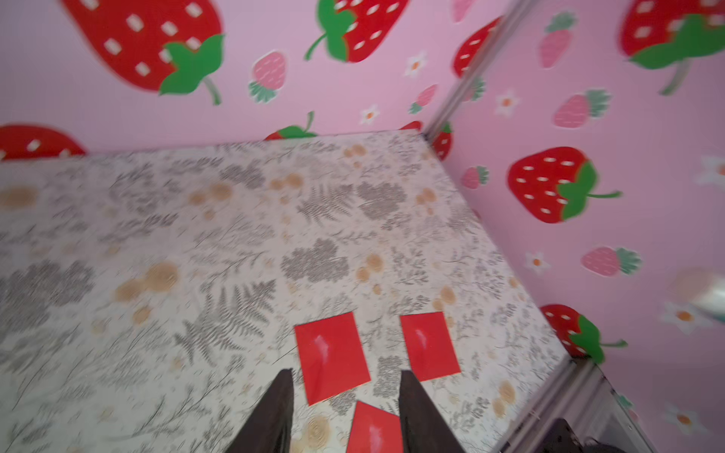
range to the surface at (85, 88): 32.5 centimetres
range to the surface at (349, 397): 38.9 centimetres
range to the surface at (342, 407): 38.0 centimetres
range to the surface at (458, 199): 71.8 centimetres
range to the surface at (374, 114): 65.8 centimetres
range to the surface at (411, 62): 58.2 centimetres
